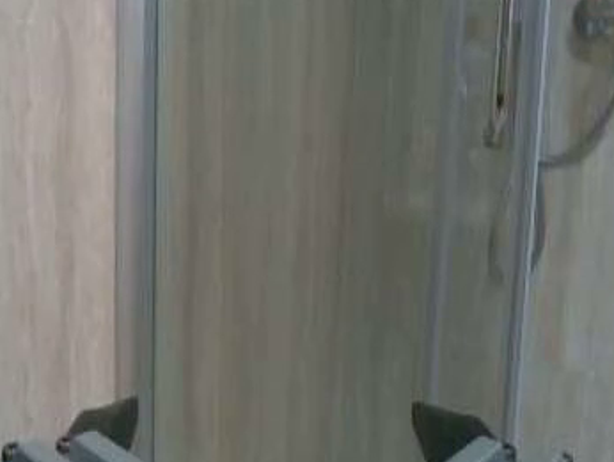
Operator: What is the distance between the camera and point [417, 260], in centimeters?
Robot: roughly 58.9 centimeters
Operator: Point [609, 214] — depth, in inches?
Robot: roughly 48.2 inches
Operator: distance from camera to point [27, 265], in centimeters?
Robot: roughly 58.6 centimeters
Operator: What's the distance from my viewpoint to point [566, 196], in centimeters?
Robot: roughly 125.4 centimeters
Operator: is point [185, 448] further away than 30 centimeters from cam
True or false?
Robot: true
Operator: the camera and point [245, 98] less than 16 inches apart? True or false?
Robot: false
